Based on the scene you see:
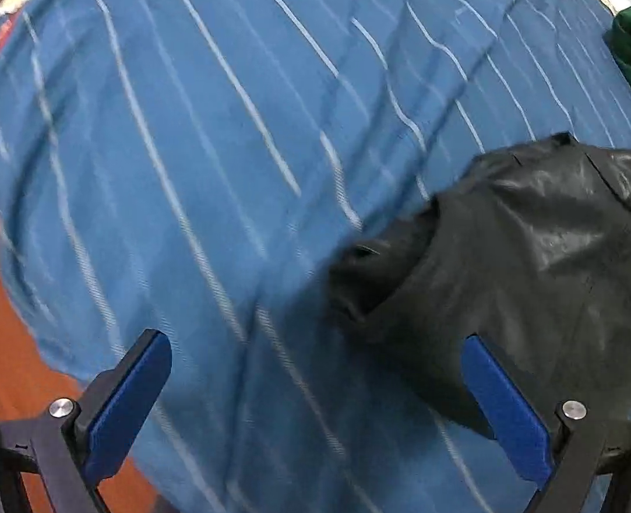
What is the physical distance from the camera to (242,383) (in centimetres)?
15.6

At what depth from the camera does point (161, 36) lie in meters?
0.17

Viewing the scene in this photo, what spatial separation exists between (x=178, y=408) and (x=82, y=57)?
0.675 ft

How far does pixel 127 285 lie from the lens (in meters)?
0.15

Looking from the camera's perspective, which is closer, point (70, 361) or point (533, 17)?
point (70, 361)

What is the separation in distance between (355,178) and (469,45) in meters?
0.15

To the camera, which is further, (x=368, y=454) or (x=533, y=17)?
(x=533, y=17)

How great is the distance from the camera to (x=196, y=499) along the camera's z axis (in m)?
0.15

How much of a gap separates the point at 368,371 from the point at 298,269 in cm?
6.1

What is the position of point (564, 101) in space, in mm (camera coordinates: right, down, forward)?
(208, -122, 223)

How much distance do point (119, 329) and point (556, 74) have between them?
362 mm

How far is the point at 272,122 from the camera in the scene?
0.573 ft

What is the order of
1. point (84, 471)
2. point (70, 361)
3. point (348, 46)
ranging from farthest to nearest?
1. point (348, 46)
2. point (70, 361)
3. point (84, 471)

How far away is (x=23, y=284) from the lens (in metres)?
0.15

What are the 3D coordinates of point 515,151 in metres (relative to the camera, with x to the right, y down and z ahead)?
(0.127, -0.064, 0.193)

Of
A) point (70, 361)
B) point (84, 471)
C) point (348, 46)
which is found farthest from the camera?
point (348, 46)

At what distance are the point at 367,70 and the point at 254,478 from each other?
0.753 ft

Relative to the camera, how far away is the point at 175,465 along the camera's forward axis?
5.77 inches

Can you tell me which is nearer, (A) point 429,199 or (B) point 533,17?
(A) point 429,199

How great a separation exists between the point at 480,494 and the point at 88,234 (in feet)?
0.88

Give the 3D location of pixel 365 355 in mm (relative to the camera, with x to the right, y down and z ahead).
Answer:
(24, 48, 170)

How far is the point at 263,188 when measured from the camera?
17.0cm

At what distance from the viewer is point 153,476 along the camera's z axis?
150 mm
